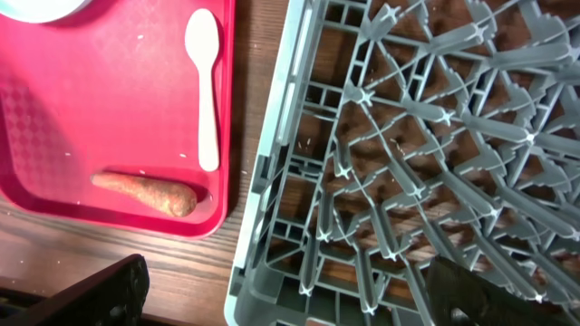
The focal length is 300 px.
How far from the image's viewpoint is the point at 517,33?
0.244 m

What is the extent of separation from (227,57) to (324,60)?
0.092m

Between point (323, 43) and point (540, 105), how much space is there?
0.192 m

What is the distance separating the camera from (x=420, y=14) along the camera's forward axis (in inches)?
9.40

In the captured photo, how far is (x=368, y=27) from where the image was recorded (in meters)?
0.240

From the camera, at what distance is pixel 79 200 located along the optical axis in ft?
1.181

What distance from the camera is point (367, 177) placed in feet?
0.924

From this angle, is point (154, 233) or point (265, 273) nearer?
point (265, 273)

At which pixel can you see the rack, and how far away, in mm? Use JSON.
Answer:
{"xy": [278, 97], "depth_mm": 193}

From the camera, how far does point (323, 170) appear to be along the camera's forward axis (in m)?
0.288

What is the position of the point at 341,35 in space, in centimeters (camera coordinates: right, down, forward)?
(4.9, -11.5, 26.5)

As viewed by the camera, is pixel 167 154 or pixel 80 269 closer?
pixel 167 154

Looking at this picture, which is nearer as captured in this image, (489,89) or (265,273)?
(489,89)

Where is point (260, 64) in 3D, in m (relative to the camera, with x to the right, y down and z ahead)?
(-0.026, -0.095, 0.287)

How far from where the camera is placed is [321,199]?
283mm

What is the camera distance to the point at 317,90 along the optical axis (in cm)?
27.5

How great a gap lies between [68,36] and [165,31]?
112mm
